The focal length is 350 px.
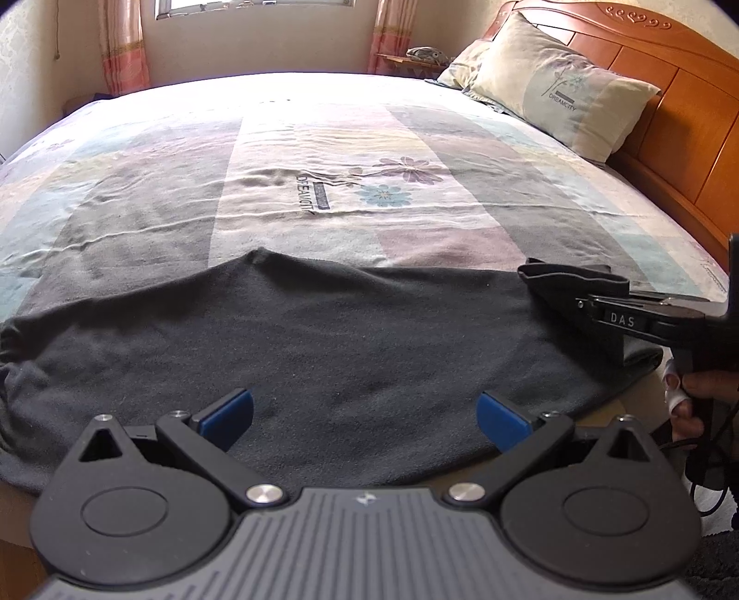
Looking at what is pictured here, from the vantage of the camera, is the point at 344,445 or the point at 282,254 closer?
the point at 344,445

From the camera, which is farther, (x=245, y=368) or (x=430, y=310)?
(x=430, y=310)

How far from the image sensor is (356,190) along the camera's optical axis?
0.431 metres

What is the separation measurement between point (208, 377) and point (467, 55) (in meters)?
1.821

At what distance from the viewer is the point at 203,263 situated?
0.968ft

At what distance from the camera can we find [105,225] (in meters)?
0.328

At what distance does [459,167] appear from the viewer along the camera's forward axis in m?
0.535

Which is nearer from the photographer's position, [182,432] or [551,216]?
[182,432]

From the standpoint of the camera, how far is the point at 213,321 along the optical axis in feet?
0.806

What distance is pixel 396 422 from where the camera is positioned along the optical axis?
0.686ft

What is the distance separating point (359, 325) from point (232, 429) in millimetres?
153

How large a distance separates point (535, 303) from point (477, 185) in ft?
0.908

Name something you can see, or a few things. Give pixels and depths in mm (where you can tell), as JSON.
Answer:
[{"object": "wooden headboard", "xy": [683, 106]}, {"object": "bed", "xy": [323, 153], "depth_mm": 509}]

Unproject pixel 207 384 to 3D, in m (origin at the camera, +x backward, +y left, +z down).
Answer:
(-0.211, 0.107, 0.049)

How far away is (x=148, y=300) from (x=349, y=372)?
175mm

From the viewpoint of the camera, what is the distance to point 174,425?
0.079m

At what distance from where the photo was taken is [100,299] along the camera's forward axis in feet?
0.767

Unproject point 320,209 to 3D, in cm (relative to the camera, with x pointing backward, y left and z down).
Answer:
(-38.7, 5.3, -11.9)
